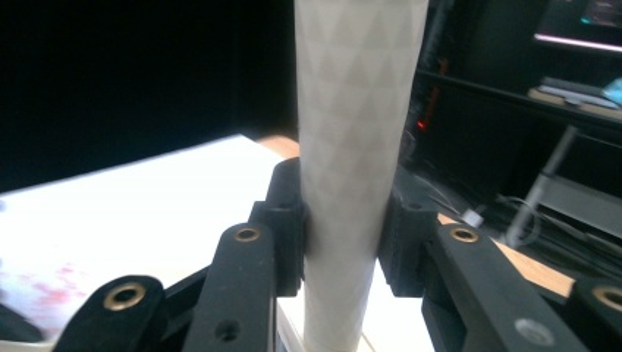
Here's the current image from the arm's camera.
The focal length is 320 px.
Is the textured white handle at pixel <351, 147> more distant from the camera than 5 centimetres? yep
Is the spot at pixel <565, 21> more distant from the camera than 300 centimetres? nope
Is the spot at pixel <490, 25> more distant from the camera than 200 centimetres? nope
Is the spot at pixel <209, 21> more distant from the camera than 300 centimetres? nope
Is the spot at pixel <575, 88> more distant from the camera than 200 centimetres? nope
